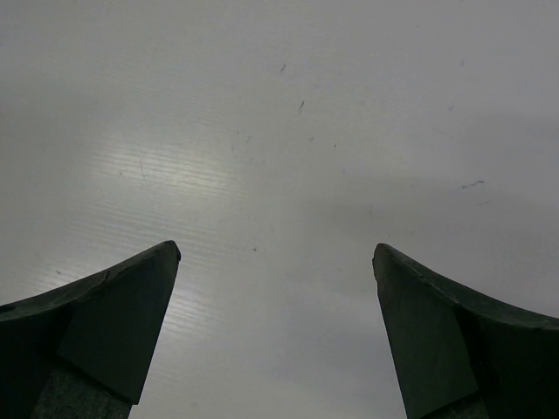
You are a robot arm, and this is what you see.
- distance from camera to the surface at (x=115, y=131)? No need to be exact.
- 29 centimeters.
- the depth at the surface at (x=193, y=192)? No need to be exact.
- 28 centimeters.
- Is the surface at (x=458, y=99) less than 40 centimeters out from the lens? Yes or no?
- Yes.
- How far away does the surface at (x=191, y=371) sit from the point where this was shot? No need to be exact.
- 27 centimeters.
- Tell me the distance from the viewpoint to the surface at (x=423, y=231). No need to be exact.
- 27 centimeters.
